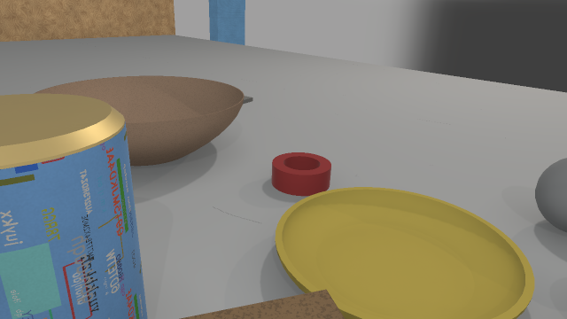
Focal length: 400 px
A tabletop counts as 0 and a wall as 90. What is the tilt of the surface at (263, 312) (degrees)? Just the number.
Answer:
0
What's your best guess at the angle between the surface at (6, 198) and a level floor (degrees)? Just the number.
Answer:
90
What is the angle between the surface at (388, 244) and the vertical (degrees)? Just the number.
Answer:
90
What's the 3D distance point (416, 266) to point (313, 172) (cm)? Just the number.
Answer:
11.5
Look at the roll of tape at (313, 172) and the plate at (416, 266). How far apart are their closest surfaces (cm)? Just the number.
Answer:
2.9
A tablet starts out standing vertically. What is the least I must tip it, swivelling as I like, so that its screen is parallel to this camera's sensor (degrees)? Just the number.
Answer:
22
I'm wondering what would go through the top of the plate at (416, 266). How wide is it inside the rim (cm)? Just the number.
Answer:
13.6
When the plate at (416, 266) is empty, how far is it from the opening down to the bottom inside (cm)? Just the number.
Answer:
1.7
